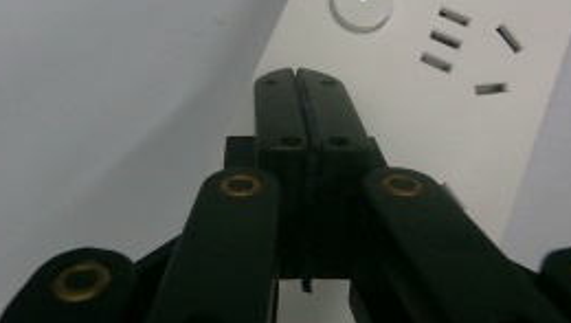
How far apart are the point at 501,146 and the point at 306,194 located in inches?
2.40

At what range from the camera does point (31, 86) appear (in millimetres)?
138

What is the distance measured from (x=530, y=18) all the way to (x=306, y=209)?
8.3 centimetres

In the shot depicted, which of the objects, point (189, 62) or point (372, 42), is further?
point (189, 62)

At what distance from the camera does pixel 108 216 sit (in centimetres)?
13.6

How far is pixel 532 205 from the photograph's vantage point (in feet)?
0.482

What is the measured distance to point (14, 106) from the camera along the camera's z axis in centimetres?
13.7

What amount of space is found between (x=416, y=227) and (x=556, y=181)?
104mm

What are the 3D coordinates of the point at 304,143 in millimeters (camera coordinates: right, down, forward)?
(3, -3, 82)

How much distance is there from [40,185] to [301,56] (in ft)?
0.277

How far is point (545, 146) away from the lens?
0.490ft

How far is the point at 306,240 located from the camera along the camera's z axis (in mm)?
84

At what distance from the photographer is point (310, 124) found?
0.292ft

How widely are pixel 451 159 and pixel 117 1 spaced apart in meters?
0.108

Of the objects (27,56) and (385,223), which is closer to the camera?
(385,223)

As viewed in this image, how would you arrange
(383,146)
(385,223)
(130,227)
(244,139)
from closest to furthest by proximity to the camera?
(385,223) < (244,139) < (383,146) < (130,227)

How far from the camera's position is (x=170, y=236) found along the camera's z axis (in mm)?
136

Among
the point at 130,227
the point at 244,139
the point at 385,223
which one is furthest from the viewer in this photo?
the point at 130,227

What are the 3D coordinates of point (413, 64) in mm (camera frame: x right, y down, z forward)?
(31, -24, 118)

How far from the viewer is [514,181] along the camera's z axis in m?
0.117

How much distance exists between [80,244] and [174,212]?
2.8 cm

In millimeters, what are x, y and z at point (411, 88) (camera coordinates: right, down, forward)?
(31, -18, 117)

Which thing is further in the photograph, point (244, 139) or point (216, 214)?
point (244, 139)
